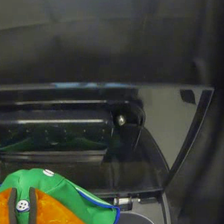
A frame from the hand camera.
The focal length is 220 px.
Am I right that point (47, 11) is closer to the camera than point (119, 46), or not? Answer yes or no.
yes
Am I right that point (156, 47) is closer to the camera than point (176, 80), or not? Answer yes or no.
yes
Am I right that point (23, 46) is closer to the camera than point (172, 40), or not? Answer yes or no.
yes
How far is point (156, 47) away from point (23, 46)?
488 millimetres
What is the depth value of point (113, 199)?
329 millimetres
How much is the distance from point (47, 11) to point (172, 40)?
478 millimetres
